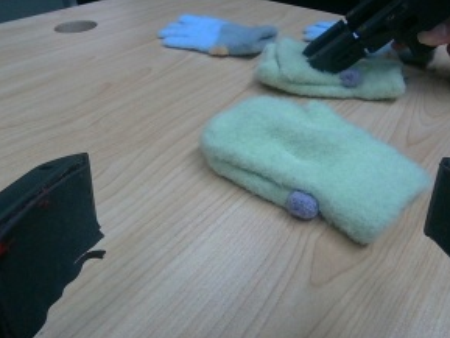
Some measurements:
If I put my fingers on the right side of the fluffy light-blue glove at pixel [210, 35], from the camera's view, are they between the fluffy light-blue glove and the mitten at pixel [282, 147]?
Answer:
yes
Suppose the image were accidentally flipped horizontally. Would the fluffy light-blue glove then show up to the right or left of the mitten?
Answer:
right
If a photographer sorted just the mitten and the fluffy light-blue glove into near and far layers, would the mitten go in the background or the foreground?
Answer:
the foreground
